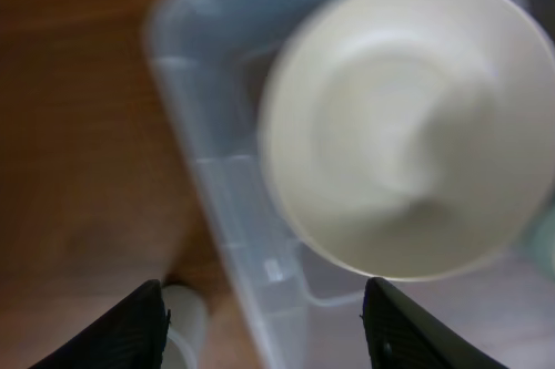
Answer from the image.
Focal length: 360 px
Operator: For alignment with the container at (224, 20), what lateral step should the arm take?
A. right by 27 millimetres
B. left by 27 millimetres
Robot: B.
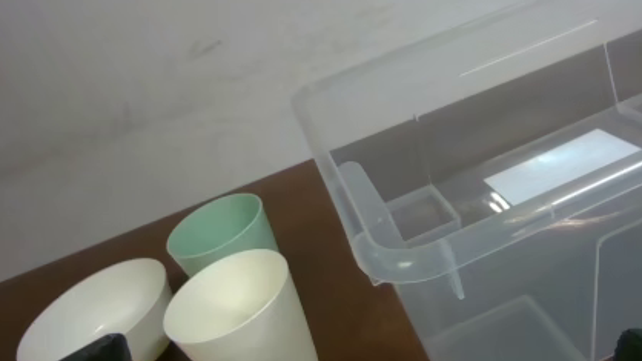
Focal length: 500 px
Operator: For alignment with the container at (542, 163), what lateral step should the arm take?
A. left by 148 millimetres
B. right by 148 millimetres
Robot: B.
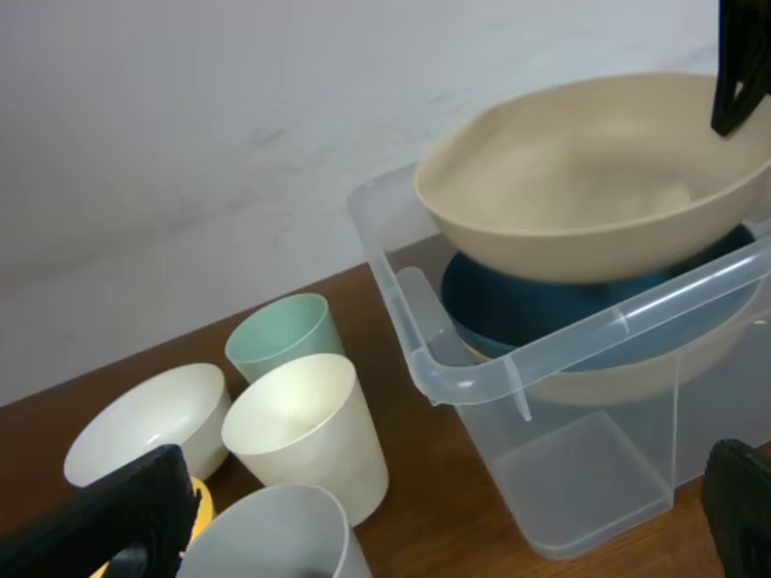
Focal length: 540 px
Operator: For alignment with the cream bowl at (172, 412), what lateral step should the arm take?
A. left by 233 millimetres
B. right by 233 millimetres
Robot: A.
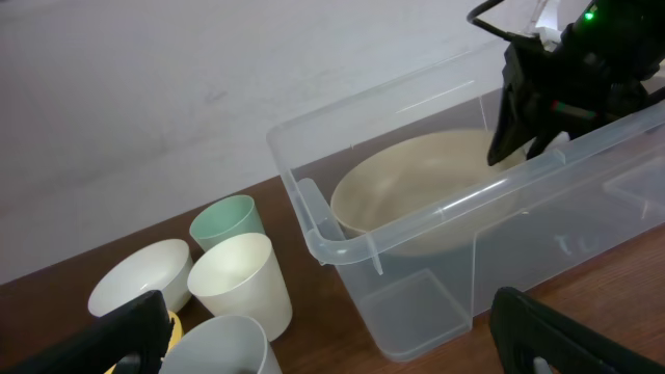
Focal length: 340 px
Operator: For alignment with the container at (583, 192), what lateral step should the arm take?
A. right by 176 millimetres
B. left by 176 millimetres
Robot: A.
